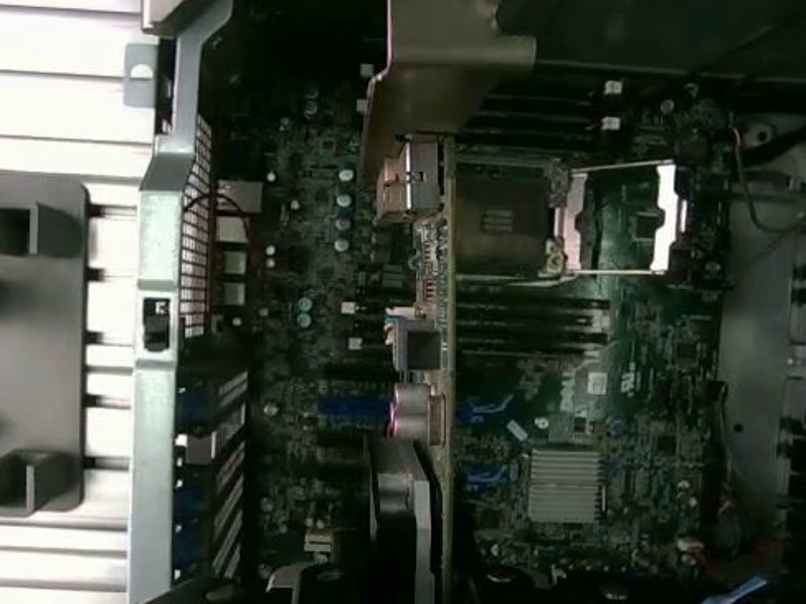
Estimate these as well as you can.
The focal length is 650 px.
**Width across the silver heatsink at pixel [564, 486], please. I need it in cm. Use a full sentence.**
In reality, the silver heatsink at pixel [564, 486] is 4.4 cm wide.

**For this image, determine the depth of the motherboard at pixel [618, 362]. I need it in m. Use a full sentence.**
Relative to the camera, the motherboard at pixel [618, 362] sits at a depth of 0.395 m.

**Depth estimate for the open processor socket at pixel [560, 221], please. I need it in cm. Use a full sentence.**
The distance from the camera to the open processor socket at pixel [560, 221] is 38.2 cm.

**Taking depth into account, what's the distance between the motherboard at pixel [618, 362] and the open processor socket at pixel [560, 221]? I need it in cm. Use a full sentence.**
The actual distance between the motherboard at pixel [618, 362] and the open processor socket at pixel [560, 221] is close to 9.3 cm.

